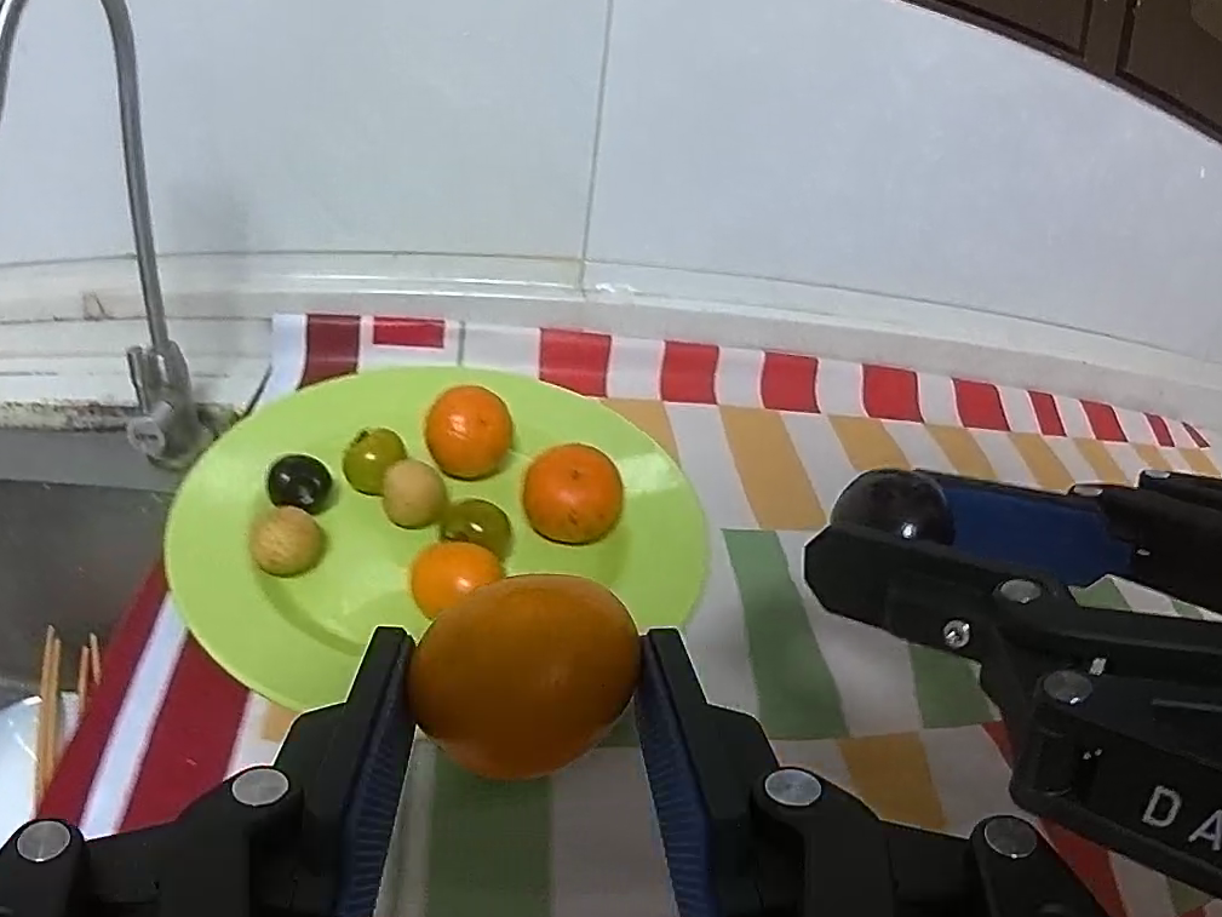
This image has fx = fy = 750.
1. Going by the photo, to move the striped cloth at x=787, y=701 to where the big orange fruit at x=525, y=675 is, would you go right or left?
a. left b. right
a
2. Is the big orange fruit at x=525, y=675 more than 0.02 meters wide?
a. No b. Yes
b
3. Would you say the striped cloth at x=787, y=701 is farther from the viewer than the big orange fruit at x=525, y=675, or closer to the viewer?
a. farther b. closer
a
